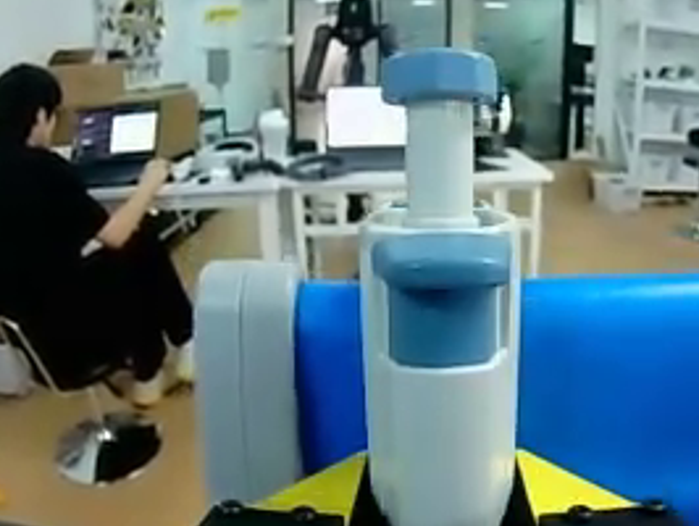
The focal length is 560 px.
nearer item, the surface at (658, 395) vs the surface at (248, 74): The surface at (658, 395).
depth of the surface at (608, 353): 0.1 meters.
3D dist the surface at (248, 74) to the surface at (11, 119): 4.5 meters.
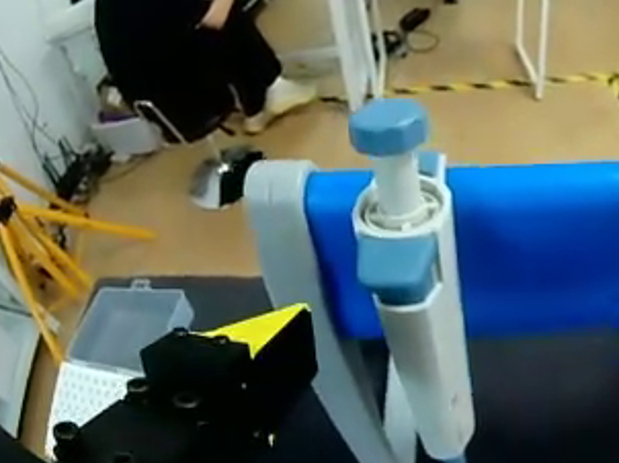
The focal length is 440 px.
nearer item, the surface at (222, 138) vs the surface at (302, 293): The surface at (302, 293).
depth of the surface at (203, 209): 1.8 meters.
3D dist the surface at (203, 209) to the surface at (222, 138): 0.5 meters.
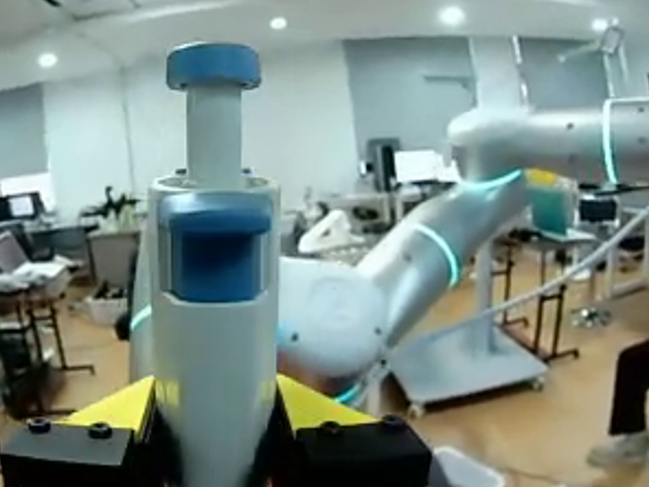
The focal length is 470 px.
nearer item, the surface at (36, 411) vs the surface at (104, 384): The surface at (36, 411).
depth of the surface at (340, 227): 2.5 meters.
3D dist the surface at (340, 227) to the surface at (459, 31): 4.0 meters.
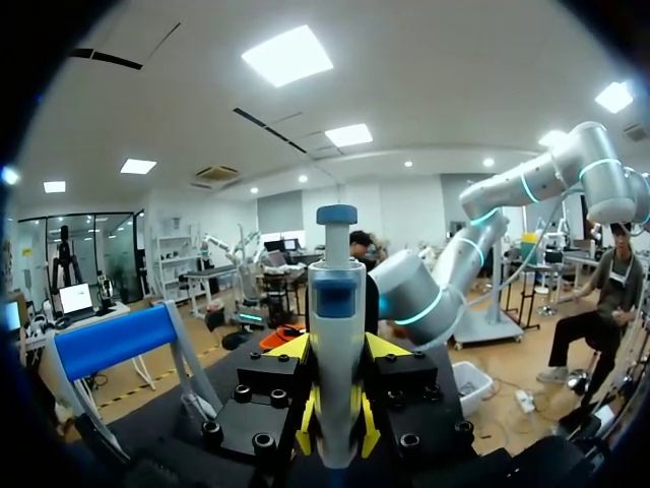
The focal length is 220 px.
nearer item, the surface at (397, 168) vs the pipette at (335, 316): The pipette at (335, 316).
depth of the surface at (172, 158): 2.4 meters.
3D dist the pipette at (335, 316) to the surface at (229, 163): 4.1 meters.
